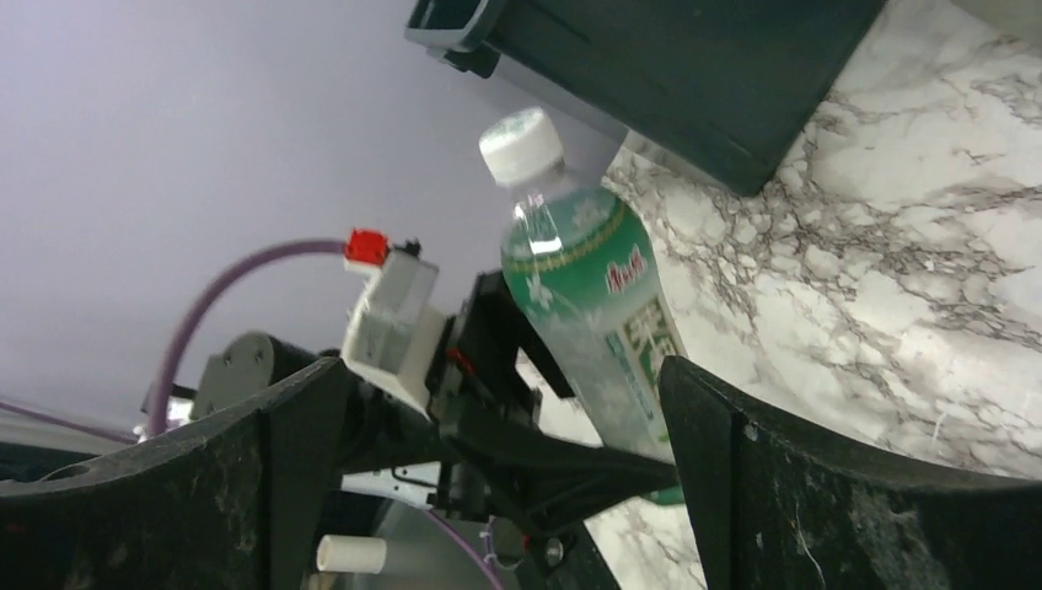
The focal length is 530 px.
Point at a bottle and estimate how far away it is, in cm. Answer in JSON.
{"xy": [580, 271], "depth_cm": 20.9}
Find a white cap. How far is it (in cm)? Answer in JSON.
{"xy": [519, 144], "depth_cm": 20.2}
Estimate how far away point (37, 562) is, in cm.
5.6
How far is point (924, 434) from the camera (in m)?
0.366
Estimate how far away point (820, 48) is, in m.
0.485
